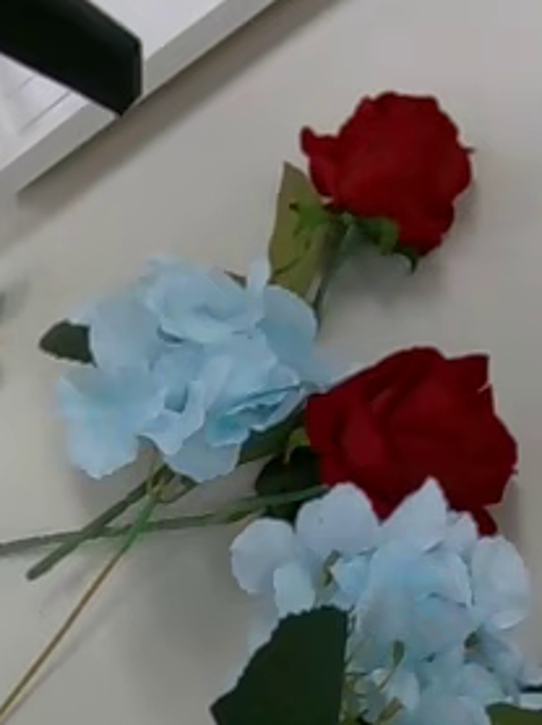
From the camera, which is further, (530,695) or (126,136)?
(126,136)

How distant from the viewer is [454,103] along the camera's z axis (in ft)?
1.938

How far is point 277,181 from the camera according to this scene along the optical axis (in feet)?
2.030

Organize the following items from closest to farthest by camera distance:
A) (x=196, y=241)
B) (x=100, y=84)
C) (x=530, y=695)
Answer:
(x=100, y=84), (x=530, y=695), (x=196, y=241)

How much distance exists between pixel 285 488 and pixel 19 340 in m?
0.233

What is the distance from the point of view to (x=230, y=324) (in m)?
0.441

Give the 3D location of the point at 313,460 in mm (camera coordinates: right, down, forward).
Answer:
(21, 48, 493)

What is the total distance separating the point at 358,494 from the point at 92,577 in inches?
7.65

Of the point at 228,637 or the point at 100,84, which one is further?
the point at 228,637

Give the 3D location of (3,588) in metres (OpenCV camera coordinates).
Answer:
(-0.143, 0.120, 0.537)

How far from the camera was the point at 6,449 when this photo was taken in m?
0.594

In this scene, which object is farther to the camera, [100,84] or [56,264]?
[56,264]

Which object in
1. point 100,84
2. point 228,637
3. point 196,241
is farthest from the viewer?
point 196,241

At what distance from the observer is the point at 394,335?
1.703ft

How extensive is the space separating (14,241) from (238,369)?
317 millimetres

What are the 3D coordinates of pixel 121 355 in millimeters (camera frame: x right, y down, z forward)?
(-63, -2, 436)

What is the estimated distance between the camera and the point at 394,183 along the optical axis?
1.687 feet

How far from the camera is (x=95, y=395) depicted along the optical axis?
43.4 cm

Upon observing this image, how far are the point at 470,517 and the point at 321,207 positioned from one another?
0.698 ft

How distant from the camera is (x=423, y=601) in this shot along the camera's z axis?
0.351 meters

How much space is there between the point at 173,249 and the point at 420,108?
0.172m

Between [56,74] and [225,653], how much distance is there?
0.274 m

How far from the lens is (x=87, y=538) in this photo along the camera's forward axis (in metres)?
0.529
